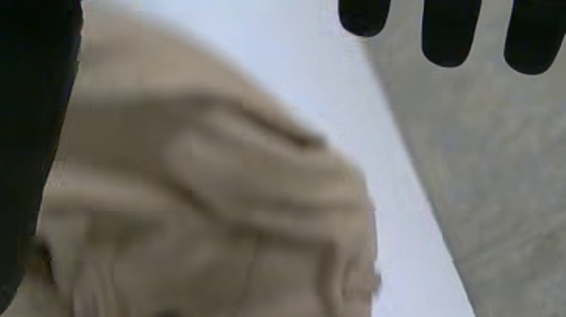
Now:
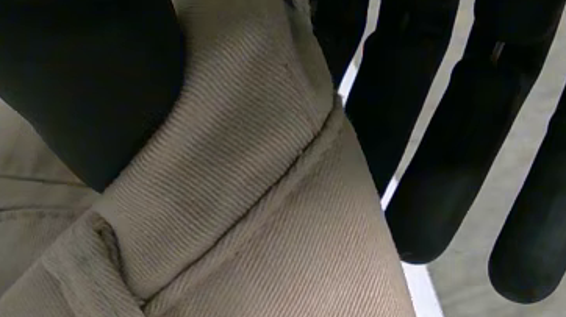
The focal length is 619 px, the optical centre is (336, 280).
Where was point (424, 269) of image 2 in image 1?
[441, 238]
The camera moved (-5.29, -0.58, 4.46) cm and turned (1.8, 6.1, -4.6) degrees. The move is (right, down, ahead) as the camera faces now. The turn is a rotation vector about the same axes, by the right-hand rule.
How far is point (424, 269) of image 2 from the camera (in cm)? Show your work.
Same point in image 1: (441, 238)
Lens distortion: small
With the camera's turn undone = (441, 238) rotated by (-1.8, -6.1, 4.6) degrees = (376, 264)
Disparity in x = 376 - 424 = -48 px
Pixels from centre = 376 - 336 = 40 px
Depth = (focal length * move right - pixels from centre * move ahead) / disparity = (619 * (-5.29) - 40 * 4.46) / (-48) = (-3274.51 - 178.4) / (-48) = -3452.91 / (-48) = 71.9 cm
